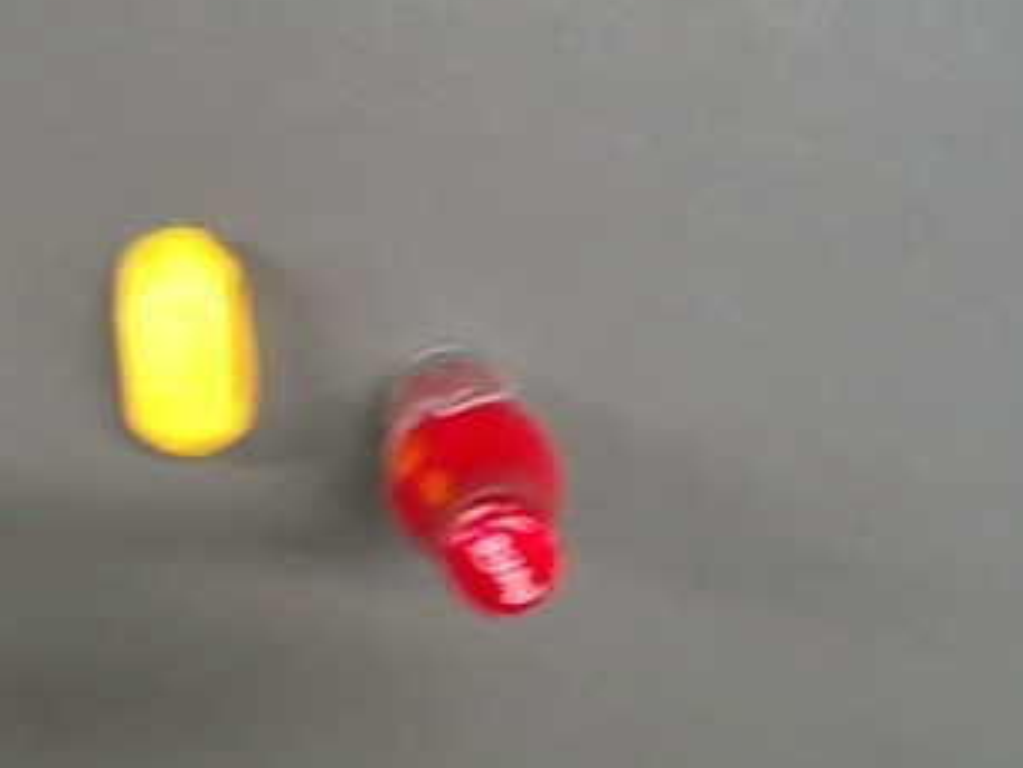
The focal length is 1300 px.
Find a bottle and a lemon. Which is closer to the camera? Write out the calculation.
Bottle: pixel (474, 477), depth ≈ 34.3 cm
Lemon: pixel (186, 340), depth ≈ 43.0 cm
Compare the depths: 34.3 < 43.0
Answer: bottle
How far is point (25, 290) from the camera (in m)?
0.477
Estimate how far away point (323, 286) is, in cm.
47.7
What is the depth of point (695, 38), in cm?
46.2
